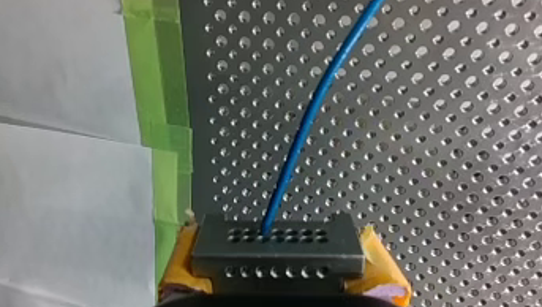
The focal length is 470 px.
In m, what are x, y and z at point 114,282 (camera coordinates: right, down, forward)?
(-0.181, 0.149, 0.546)

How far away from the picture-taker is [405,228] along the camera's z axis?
0.433 meters

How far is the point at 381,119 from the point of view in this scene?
397 mm

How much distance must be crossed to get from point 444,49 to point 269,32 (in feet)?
0.445

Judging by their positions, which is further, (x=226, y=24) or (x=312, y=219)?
(x=312, y=219)

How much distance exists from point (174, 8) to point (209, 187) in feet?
0.540

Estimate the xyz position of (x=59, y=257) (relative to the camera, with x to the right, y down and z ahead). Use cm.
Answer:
(-24.9, 12.2, 55.7)

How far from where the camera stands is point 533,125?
1.235 feet

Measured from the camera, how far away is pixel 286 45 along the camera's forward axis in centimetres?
38.8

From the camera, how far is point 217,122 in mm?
429

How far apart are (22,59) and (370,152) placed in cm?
33.0

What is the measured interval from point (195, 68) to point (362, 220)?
204 mm

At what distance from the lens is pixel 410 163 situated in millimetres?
407

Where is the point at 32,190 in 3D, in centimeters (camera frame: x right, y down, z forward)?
(-25.9, 4.1, 51.7)

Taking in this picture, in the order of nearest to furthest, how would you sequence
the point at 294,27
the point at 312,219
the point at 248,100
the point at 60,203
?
the point at 294,27, the point at 248,100, the point at 312,219, the point at 60,203

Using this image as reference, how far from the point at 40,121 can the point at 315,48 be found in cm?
28.2

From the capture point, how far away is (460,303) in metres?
0.454

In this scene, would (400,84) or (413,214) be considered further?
(413,214)

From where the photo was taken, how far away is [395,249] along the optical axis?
0.445 meters

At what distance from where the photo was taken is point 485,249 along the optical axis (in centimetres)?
42.5

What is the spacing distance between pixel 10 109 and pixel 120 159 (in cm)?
12.2

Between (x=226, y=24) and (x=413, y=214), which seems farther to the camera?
(x=413, y=214)

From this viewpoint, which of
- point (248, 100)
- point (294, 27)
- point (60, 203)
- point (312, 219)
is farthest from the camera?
point (60, 203)
